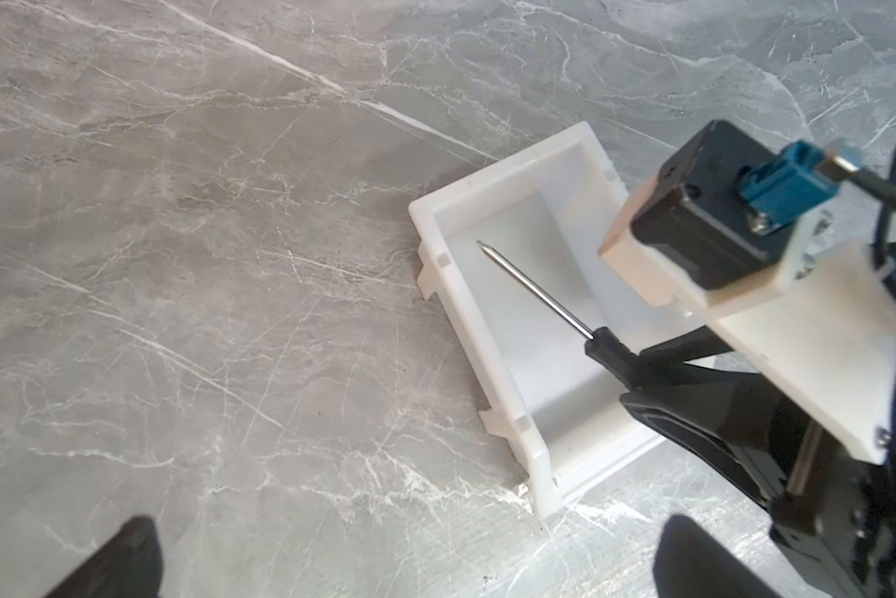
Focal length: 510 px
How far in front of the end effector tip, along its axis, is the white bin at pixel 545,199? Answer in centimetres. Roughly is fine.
29 centimetres
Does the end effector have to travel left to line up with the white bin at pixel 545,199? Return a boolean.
False
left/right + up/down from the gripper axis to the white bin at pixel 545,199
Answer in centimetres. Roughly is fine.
Right: 10 centimetres, down: 5 centimetres
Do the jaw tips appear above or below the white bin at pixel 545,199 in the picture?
Below
